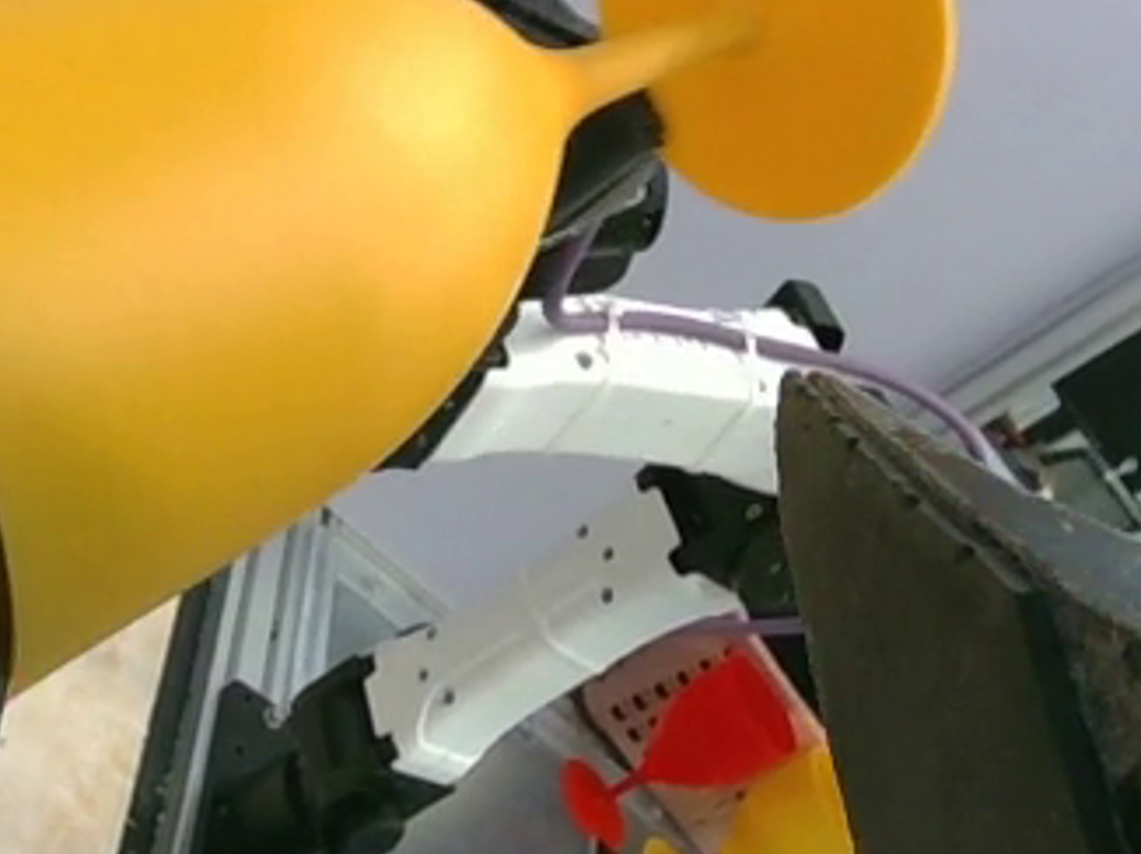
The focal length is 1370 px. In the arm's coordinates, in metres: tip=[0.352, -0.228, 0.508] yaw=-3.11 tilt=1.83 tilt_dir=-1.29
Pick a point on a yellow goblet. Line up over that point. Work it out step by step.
Yellow goblet: pixel (180, 229)
Going straight down, the gripper lands at: (247, 545)
Error right in the image ≈ -0.030 m
Error up in the image ≈ 0.006 m
Image right, in the arm's axes = (cos(yaw), sin(yaw)) = (cos(-3.11), sin(-3.11)) = (-1.000, -0.032)
Image up, in the arm's axes = (-sin(yaw), cos(yaw)) = (0.032, -1.000)
Move = error right * image right + error up * image up = -0.030 * (-1.000, -0.032) + 0.006 * (0.032, -1.000) = (0.030, -0.005) m
New position = tip + move = (0.352, -0.228) + (0.030, -0.005) = (0.382, -0.233) m
Distance to move = sqrt(0.030^2 + (-0.005)^2) = 0.030 m
Lined up to begin with (within 0.02 m)? 0.030 >= 0.02, so no
